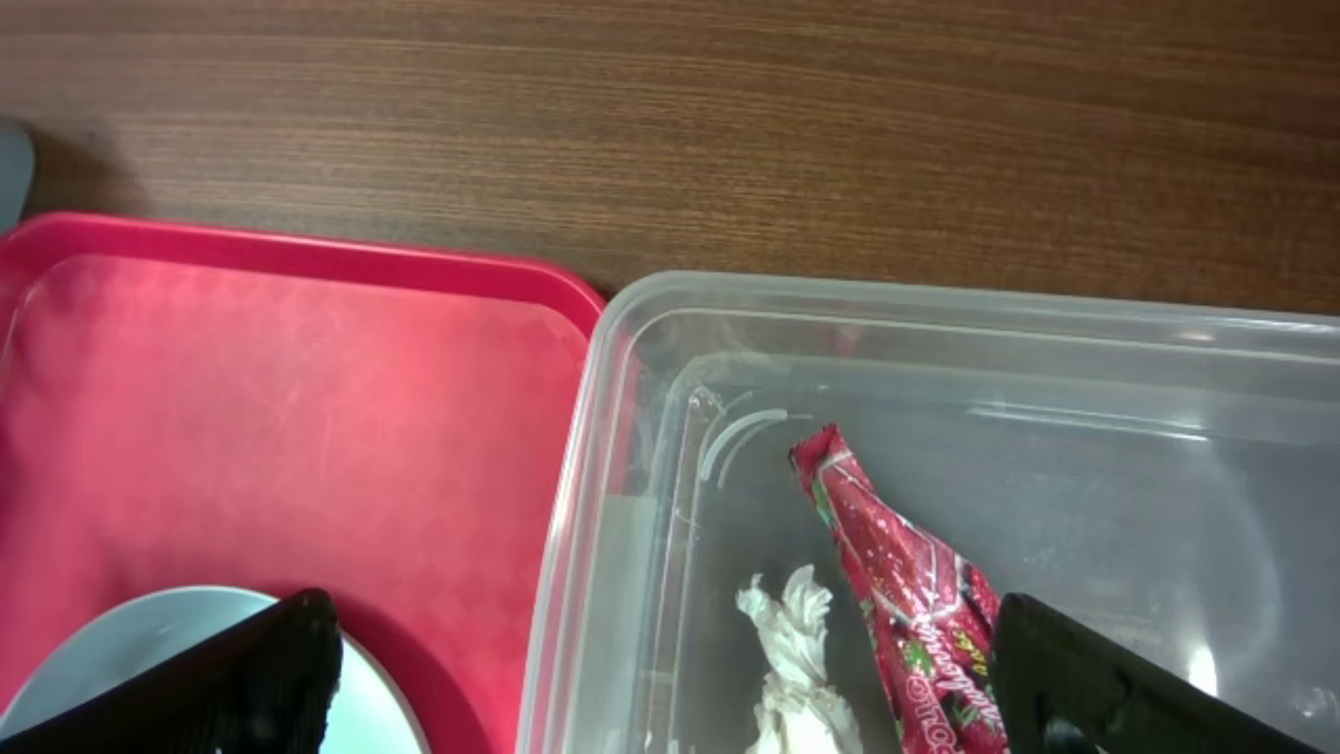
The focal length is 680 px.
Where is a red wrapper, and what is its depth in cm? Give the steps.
Position in the image: (928, 597)
Opposite edges: (863, 610), (974, 568)
Apparent span = sqrt((974 - 863)^2 + (610 - 568)^2) = 119 px
Actual span ≈ 3.8 cm
Distance = focal length * actual span / apparent span = 680 * 3.8 / 119 = 21.7 cm
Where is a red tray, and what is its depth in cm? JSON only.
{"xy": [285, 398], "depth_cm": 27.4}
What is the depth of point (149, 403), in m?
0.283
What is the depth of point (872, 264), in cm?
25.4
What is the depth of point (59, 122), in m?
0.315
